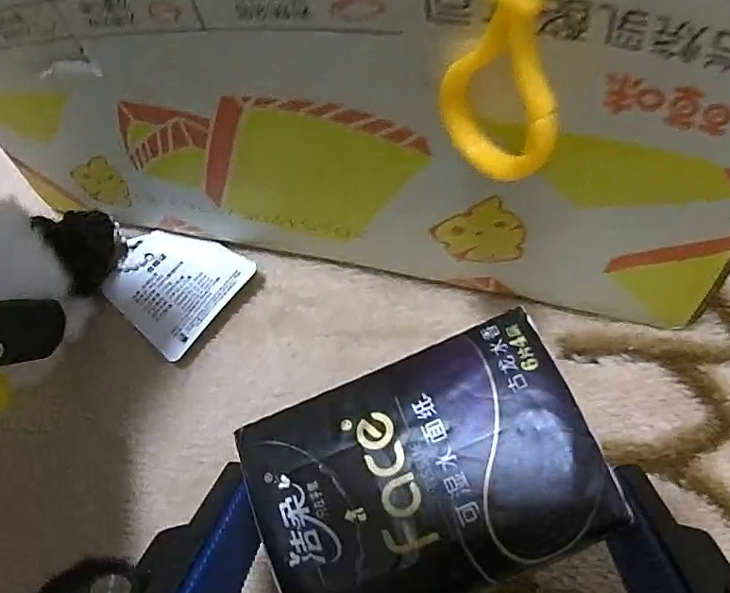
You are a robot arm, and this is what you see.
Report the point-to-point distance between the black tissue pack at (436, 498) and the box at (341, 71). Roughly is fine.

8 cm

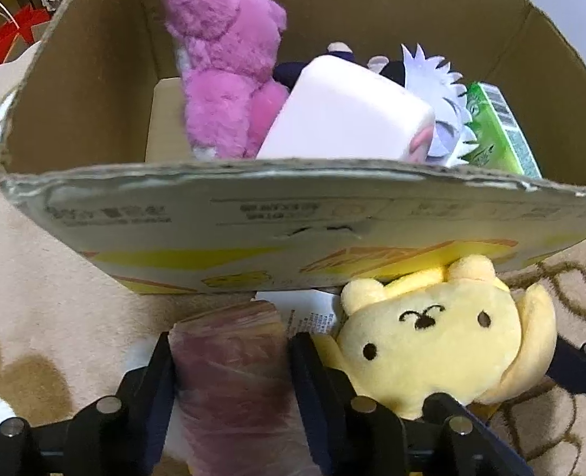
Report the point-to-point distance between the surface at (485, 288) and the pink plush bear at (219, 49). Roughly is fine.

13 cm

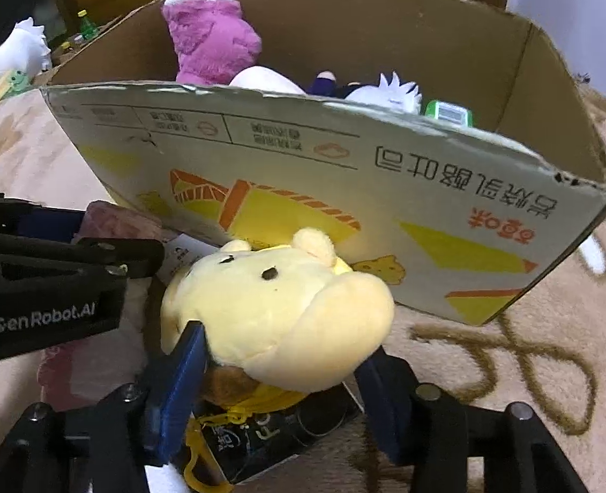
Report the point-to-point distance between the surface at (474, 401) and the yellow plush toy at (281, 312). Roughly is fine.

11 cm

